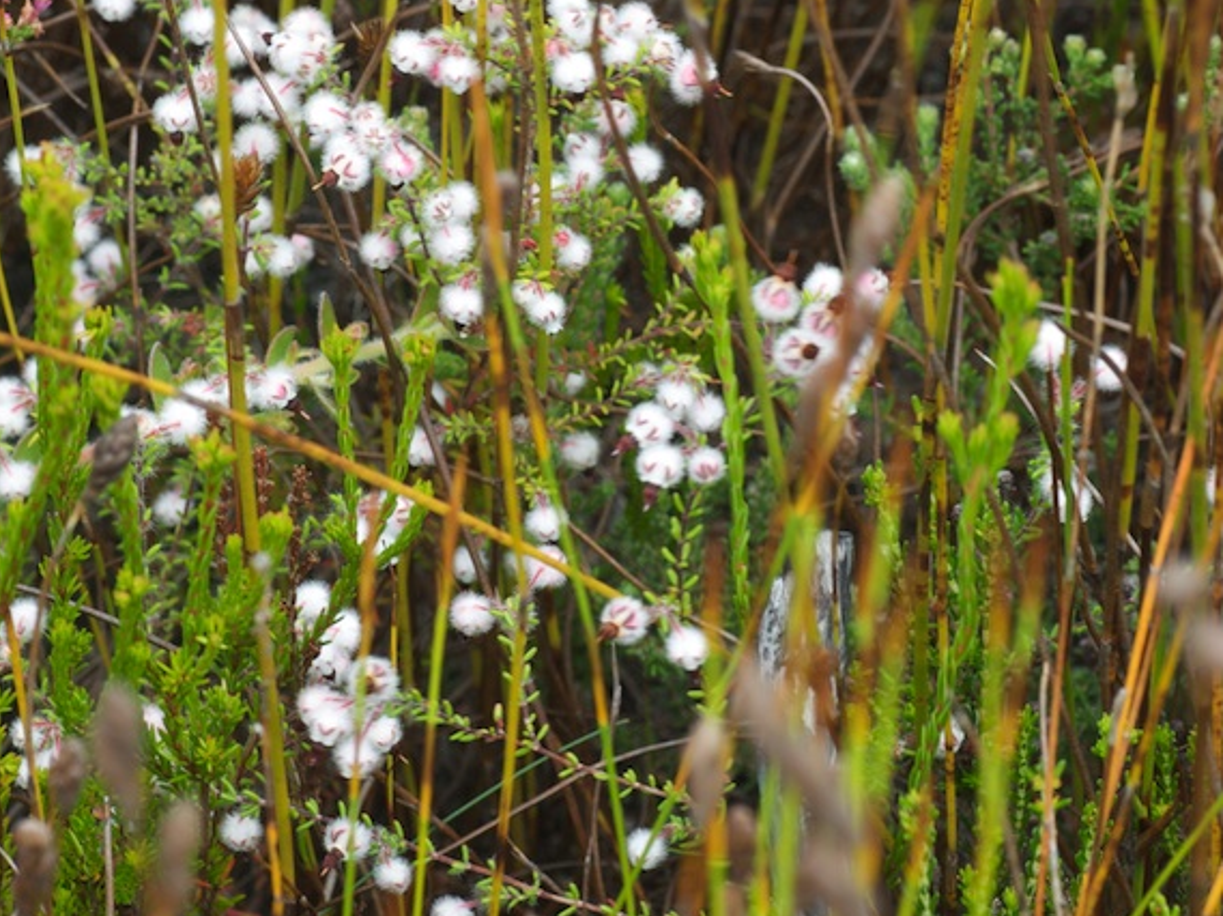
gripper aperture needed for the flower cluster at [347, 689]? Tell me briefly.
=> About 0.7 inches.
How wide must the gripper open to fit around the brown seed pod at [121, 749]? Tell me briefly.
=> roughly 0.2 inches
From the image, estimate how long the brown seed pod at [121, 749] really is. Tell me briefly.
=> It measures roughly 0.7 inches.
